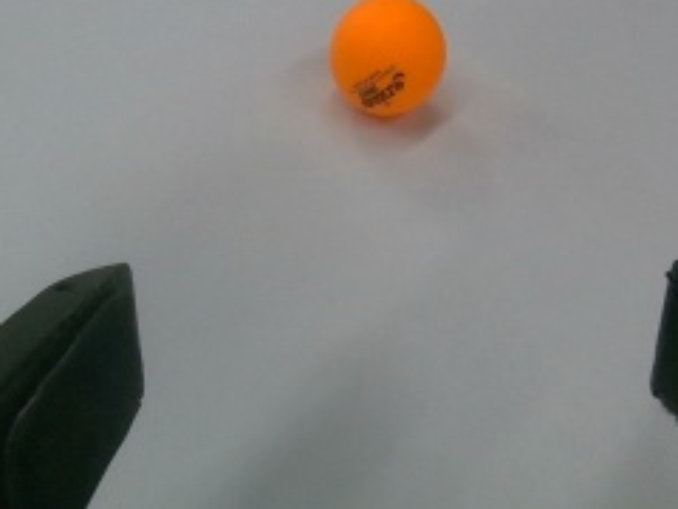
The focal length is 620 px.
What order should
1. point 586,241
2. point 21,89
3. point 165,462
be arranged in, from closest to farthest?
point 165,462, point 586,241, point 21,89

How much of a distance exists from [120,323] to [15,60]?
19.6 centimetres

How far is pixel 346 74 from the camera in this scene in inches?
8.00

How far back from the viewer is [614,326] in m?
0.177

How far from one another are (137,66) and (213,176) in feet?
0.213

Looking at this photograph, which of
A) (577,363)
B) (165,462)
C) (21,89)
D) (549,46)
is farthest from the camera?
(549,46)

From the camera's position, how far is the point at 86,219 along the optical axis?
0.189 metres

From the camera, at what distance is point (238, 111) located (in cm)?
22.1

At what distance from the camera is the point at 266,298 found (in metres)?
0.176

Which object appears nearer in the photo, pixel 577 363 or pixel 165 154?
pixel 577 363

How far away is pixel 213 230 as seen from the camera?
0.621 ft

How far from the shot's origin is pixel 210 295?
176 mm

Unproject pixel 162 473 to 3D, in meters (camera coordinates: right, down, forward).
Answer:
(-0.042, 0.052, 0.146)

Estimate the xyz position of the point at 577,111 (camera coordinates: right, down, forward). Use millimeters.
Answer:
(90, -54, 232)

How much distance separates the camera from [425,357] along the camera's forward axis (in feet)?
0.550

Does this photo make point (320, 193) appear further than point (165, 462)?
Yes

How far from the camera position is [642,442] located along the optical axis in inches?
6.17

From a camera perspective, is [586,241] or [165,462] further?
[586,241]

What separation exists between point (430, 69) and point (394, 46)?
0.048ft

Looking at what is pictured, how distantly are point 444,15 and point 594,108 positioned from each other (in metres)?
0.077

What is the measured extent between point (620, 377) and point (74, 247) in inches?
6.31

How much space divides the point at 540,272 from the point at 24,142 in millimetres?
174

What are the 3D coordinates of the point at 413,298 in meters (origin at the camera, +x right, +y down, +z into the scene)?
(0.022, 0.013, 0.179)
